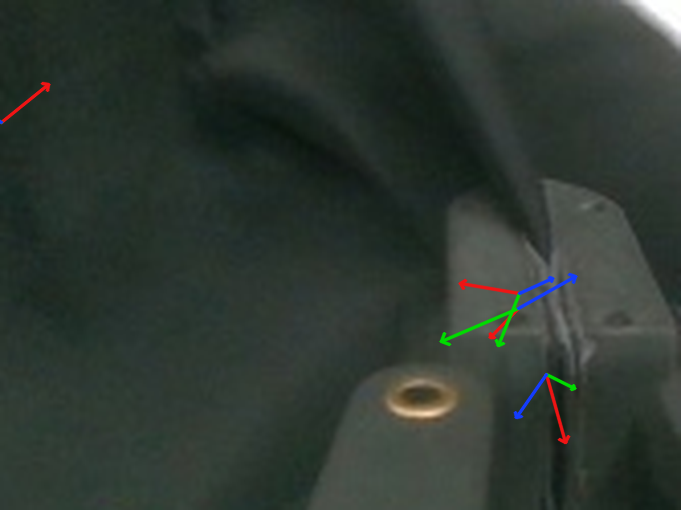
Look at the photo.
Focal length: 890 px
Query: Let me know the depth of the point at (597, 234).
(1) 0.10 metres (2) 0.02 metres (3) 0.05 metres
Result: 1
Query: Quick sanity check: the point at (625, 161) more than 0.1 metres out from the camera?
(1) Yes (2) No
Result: 1
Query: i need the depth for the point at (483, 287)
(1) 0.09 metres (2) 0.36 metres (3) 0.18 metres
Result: 1
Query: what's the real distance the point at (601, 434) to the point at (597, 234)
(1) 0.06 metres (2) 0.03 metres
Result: 2
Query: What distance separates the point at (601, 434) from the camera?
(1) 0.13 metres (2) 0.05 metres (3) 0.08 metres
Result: 3
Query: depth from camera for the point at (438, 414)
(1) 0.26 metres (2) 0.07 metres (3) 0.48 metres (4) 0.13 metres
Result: 2
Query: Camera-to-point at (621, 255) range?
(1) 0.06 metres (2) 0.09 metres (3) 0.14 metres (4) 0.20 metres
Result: 2
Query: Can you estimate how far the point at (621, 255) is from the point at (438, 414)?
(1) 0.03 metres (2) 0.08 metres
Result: 1
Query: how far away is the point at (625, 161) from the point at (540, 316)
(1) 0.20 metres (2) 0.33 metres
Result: 1
